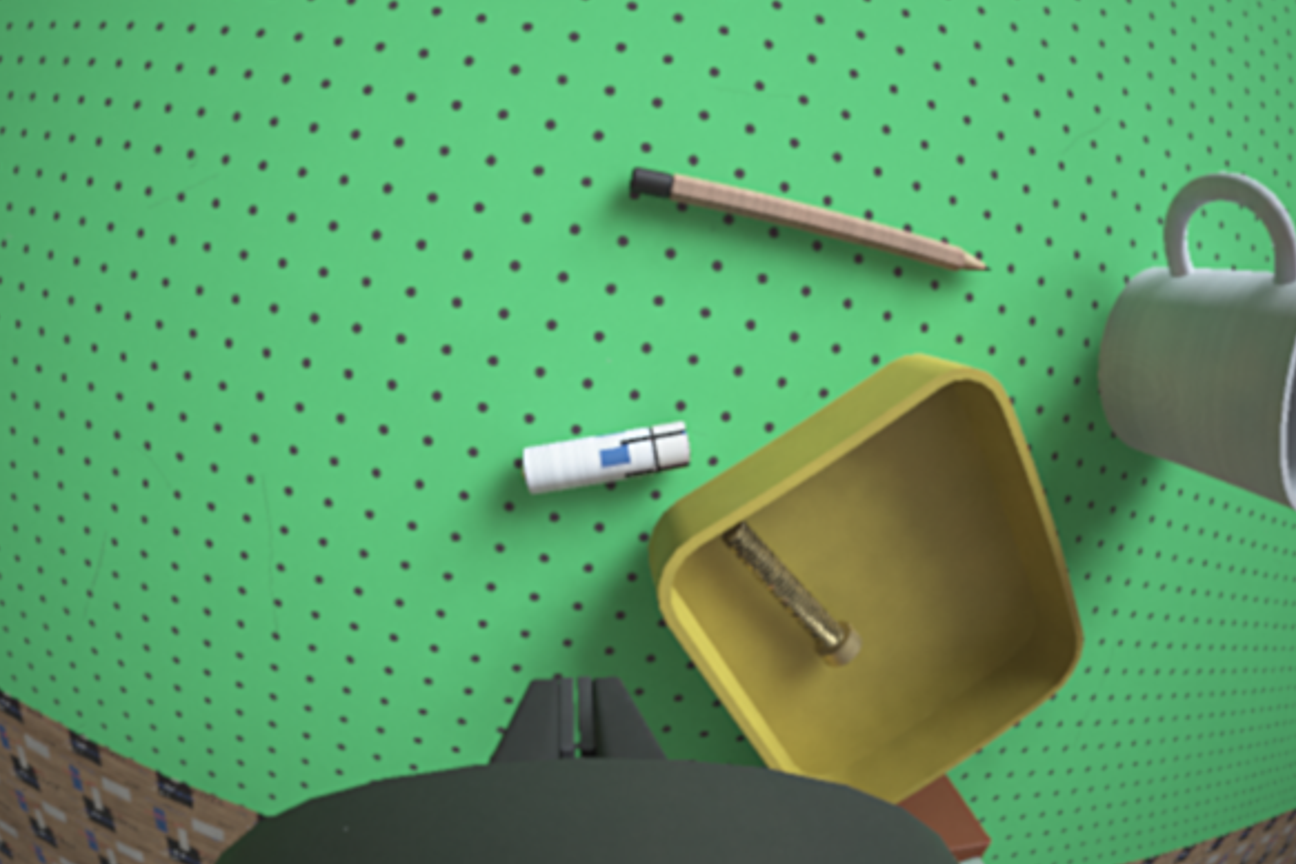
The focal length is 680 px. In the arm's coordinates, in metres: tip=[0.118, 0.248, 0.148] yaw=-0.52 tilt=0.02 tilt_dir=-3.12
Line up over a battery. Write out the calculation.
Battery: pixel (605, 458)
Spot straight below the gripper: (576, 496)
Gap right in the image ≈ 0.009 m
Gap up in the image ≈ 0.017 m
Image right, in the arm's axes = (cos(yaw), sin(yaw)) = (cos(-0.52), sin(-0.52)) = (0.868, -0.497)
Image up, in the arm's axes = (-sin(yaw), cos(yaw)) = (0.497, 0.868)
Move = gap right · image right + gap up · image up = 0.009 · (0.868, -0.497) + 0.017 · (0.497, 0.868) = (0.016, 0.010) m
Goal = tip + move = (0.118, 0.248) + (0.016, 0.010) = (0.134, 0.258) m
Length of the move = √(0.016² + 0.010²) = 0.019 m
Lined up before the move (within 0.02 m)? 0.019 < 0.02, so yes
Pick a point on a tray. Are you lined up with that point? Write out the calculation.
Tray: pixel (888, 567)
Spot straight below the gripper: (576, 496)
Gap right in the image ≈ 0.111 m
Gap up in the image ≈ -0.031 m
Image right, in the arm's axes = (cos(yaw), sin(yaw)) = (cos(-0.52), sin(-0.52)) = (0.868, -0.497)
Image up, in the arm's axes = (-sin(yaw), cos(yaw)) = (0.497, 0.868)
Move = gap right · image right + gap up · image up = 0.111 · (0.868, -0.497) + (-0.031) · (0.497, 0.868) = (0.081, -0.082) m
Goal = tip + move = (0.118, 0.248) + (0.081, -0.082) = (0.199, 0.166) m
Length of the move = √(0.081² + (-0.082)²) = 0.115 m
Lined up (within 0.02 m)? 0.115 ≥ 0.02, so no
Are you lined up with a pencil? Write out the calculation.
Pencil: pixel (801, 218)
Spot straight below the gripper: (576, 496)
Gap right in the image ≈ 0.071 m
Gap up in the image ≈ 0.088 m
Image right, in the arm's axes = (cos(yaw), sin(yaw)) = (cos(-0.52), sin(-0.52)) = (0.868, -0.497)
Image up, in the arm's axes = (-sin(yaw), cos(yaw)) = (0.497, 0.868)
Move = gap right · image right + gap up · image up = 0.071 · (0.868, -0.497) + 0.088 · (0.497, 0.868) = (0.105, 0.041) m
Goal = tip + move = (0.118, 0.248) + (0.105, 0.041) = (0.223, 0.289) m
Length of the move = √(0.105² + 0.041²) = 0.113 m
Lined up (within 0.02 m)? 0.113 ≥ 0.02, so no
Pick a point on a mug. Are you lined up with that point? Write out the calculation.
Mug: pixel (1234, 360)
Spot straight below the gripper: (576, 496)
Gap right in the image ≈ 0.205 m
Gap up in the image ≈ 0.052 m
Image right, in the arm's axes = (cos(yaw), sin(yaw)) = (cos(-0.52), sin(-0.52)) = (0.868, -0.497)
Image up, in the arm's axes = (-sin(yaw), cos(yaw)) = (0.497, 0.868)
Move = gap right · image right + gap up · image up = 0.205 · (0.868, -0.497) + 0.052 · (0.497, 0.868) = (0.204, -0.057) m
Goal = tip + move = (0.118, 0.248) + (0.204, -0.057) = (0.322, 0.191) m
Length of the move = √(0.204² + (-0.057)²) = 0.212 m
Lined up (within 0.02 m)? 0.212 ≥ 0.02, so no
